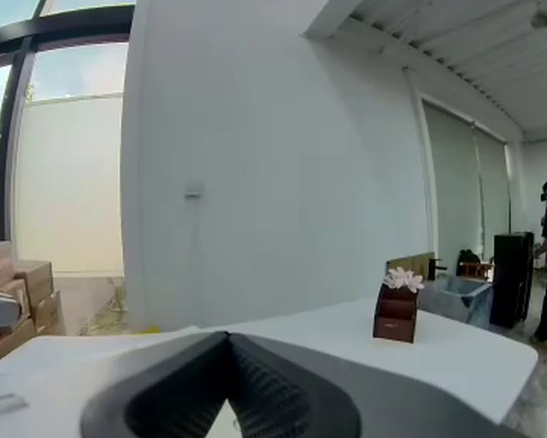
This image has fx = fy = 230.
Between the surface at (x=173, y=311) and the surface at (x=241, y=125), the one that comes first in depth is the surface at (x=173, y=311).
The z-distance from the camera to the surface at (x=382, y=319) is 0.5 m.
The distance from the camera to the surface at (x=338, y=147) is 1.5 m.
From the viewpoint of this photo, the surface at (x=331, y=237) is 1.4 m away.
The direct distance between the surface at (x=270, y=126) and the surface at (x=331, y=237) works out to 0.8 m.
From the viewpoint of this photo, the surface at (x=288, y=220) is 1.3 m away.
